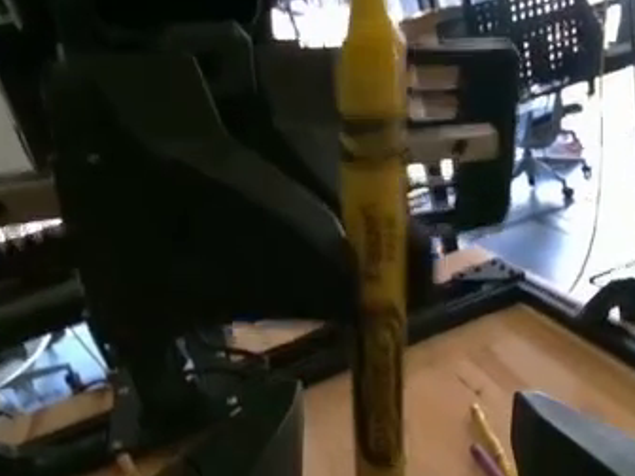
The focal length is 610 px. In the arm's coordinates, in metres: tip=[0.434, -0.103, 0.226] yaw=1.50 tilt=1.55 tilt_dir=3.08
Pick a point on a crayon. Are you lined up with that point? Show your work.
Crayon: pixel (371, 248)
Going straight down, the gripper lands: below the picture
Error right in the picture: about -0.001 m
Error up in the picture: about -0.012 m (as if seen from straight overhead; perspective puts the point's pixel above the landing spot)
Picture right, in the arm's axes = (cos(yaw), sin(yaw)) = (cos(1.50), sin(1.50)) = (0.071, 0.997)
Picture up, in the arm's axes = (-sin(yaw), cos(yaw)) = (-0.997, 0.071)
Move = error right * picture right + error up * picture up = -0.001 * (0.071, 0.997) + (-0.012) * (-0.997, 0.071) = (0.012, -0.002) m
Goal = tip + move = (0.434, -0.103) + (0.012, -0.002) = (0.446, -0.105) m
Distance to move = sqrt(0.012^2 + (-0.002)^2) = 0.012 m
Lined up (within 0.02 m)? 0.012 < 0.02, so yes
